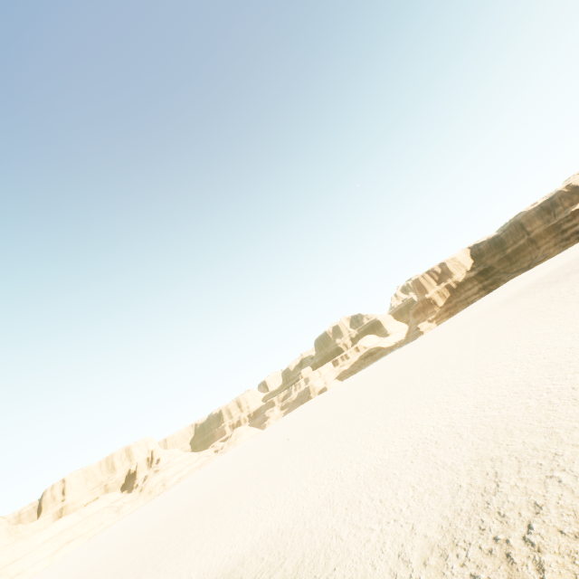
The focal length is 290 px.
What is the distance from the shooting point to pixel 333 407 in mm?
36812

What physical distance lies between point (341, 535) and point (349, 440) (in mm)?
8924

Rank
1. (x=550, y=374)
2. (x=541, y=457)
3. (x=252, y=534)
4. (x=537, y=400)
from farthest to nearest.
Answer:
1. (x=252, y=534)
2. (x=550, y=374)
3. (x=537, y=400)
4. (x=541, y=457)

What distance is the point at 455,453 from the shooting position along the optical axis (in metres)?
7.34

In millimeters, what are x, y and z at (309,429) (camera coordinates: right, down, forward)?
(2078, 14266, 29547)

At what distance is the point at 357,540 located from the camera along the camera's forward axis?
20.4 ft

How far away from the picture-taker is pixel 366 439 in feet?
44.2

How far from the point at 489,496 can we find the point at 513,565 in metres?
1.62

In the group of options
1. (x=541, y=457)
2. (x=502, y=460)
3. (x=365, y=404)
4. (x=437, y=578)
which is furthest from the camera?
(x=365, y=404)

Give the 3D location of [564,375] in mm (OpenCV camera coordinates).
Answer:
(7543, 2374, 7953)

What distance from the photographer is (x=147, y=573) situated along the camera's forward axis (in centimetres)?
1347

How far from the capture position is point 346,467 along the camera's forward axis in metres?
11.3

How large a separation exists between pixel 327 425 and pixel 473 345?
13.3m

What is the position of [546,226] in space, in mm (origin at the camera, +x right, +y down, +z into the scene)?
(62234, -15203, 70000)

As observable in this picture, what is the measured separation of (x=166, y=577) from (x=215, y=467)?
5758cm

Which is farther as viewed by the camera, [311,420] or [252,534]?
[311,420]

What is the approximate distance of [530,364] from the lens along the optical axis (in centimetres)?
1034

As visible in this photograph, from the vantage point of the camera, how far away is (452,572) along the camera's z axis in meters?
4.13

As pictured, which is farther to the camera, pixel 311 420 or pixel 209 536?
pixel 311 420

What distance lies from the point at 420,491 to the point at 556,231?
8790 cm

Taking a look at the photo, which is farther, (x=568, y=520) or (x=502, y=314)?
(x=502, y=314)

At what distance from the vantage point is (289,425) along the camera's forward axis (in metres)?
51.0

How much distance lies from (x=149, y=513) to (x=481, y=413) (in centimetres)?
5663
